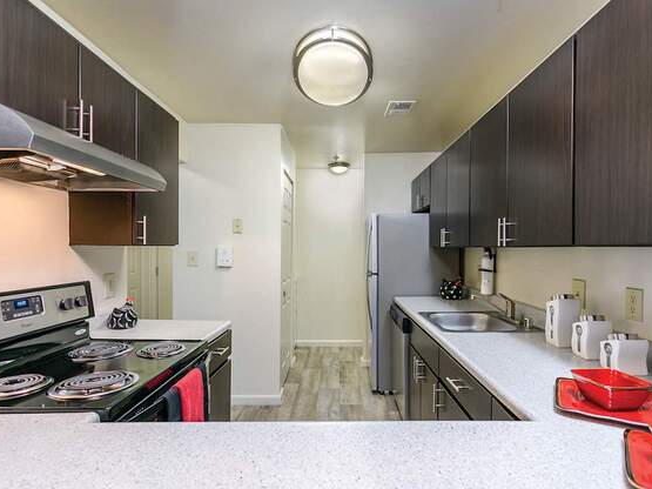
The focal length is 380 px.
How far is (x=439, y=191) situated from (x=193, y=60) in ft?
6.28

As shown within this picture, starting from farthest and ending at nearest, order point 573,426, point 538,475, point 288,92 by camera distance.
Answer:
1. point 288,92
2. point 573,426
3. point 538,475

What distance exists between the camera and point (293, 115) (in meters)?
3.05

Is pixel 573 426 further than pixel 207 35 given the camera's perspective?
No

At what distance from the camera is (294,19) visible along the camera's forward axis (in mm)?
1780

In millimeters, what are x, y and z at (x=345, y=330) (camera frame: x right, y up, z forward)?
(274, -1170, 5202)

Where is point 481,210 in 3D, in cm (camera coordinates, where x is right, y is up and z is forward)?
(86, 18, 211)

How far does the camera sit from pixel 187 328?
2082 millimetres

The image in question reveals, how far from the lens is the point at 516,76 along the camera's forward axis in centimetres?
228

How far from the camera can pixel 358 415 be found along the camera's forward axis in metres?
3.08

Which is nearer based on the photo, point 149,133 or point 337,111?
point 149,133

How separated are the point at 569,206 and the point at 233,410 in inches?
115

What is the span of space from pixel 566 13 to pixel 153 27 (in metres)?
1.88

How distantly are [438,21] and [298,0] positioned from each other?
25.6 inches

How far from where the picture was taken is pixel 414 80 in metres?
2.39

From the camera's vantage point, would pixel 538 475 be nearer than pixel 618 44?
Yes

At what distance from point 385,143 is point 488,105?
1194 millimetres

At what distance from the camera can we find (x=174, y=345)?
175 centimetres

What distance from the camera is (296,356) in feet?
15.6

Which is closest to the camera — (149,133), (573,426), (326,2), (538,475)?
(538,475)

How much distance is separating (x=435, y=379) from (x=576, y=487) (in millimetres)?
1415

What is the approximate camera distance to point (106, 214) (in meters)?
1.91

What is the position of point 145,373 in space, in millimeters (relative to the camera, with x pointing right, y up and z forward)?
(-651, -464, 1401)
